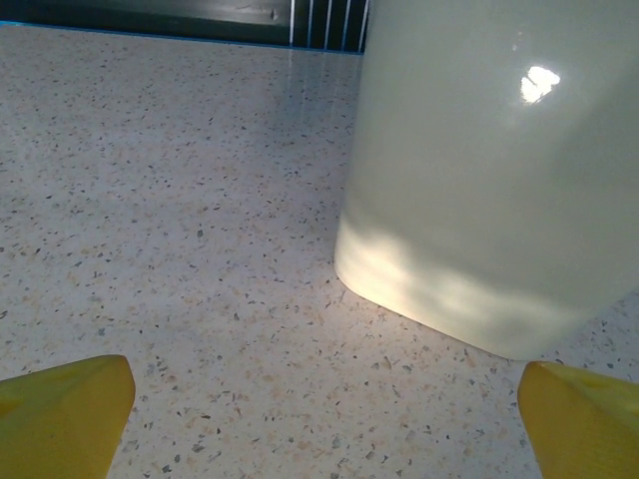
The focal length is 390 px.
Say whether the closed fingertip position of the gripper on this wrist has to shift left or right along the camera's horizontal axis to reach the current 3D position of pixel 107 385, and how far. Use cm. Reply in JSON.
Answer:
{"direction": "left", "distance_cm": 4.8}

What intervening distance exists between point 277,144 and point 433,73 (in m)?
0.184

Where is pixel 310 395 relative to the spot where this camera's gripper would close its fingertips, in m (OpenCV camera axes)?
(-0.005, 0.033, 0.073)

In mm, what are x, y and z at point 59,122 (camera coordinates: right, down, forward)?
(-186, -83, 275)

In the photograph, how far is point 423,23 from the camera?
0.341ft

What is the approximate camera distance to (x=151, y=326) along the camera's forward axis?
180 mm

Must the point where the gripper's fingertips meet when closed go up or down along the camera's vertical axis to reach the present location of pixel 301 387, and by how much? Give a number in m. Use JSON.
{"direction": "down", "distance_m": 0.030}

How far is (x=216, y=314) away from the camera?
187mm

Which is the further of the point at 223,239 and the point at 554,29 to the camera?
the point at 223,239

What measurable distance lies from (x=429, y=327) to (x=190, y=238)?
0.448ft

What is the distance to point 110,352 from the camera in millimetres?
170

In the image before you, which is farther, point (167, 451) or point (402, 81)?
point (167, 451)

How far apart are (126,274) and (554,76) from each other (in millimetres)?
196

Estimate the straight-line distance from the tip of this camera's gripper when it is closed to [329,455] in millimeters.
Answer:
77

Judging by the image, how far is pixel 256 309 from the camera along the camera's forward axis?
0.626 ft

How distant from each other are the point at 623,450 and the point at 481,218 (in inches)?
3.29

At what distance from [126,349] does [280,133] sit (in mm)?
184

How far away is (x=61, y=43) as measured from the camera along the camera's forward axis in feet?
1.151

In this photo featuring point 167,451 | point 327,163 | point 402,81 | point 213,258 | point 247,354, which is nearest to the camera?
point 402,81

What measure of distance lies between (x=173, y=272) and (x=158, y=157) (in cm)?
9.9

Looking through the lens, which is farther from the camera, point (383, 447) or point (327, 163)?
point (327, 163)

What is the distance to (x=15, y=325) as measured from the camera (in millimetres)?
173

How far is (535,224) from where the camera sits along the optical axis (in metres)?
0.128

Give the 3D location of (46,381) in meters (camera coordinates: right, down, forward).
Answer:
(-0.054, 0.028, 0.076)

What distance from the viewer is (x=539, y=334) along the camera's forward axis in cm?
16.4

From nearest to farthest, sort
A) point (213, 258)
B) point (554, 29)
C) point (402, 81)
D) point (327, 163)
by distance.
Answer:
point (554, 29) → point (402, 81) → point (213, 258) → point (327, 163)

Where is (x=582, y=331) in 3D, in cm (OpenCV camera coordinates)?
(13.7, 4.8, 20.0)
